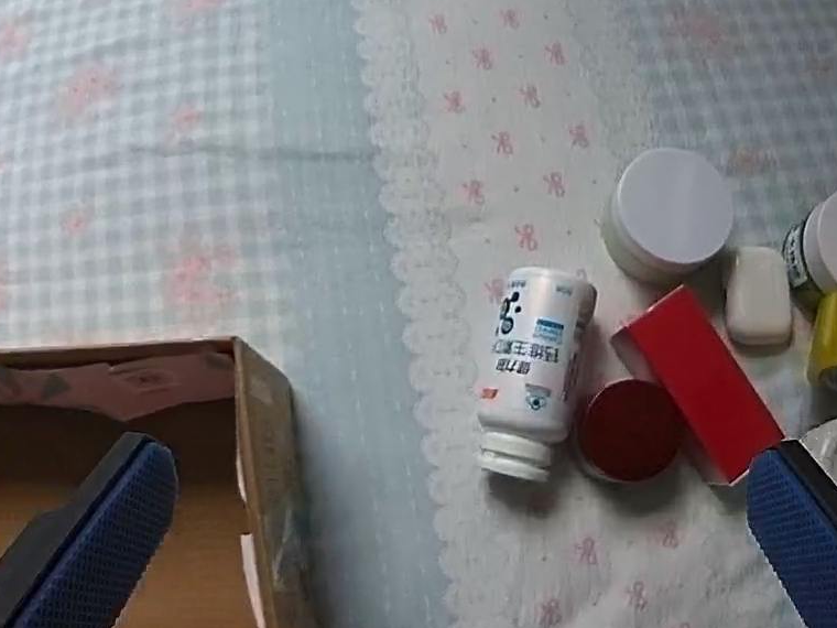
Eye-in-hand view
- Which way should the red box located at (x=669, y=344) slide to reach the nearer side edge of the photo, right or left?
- right
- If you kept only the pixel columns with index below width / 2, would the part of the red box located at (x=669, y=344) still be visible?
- no
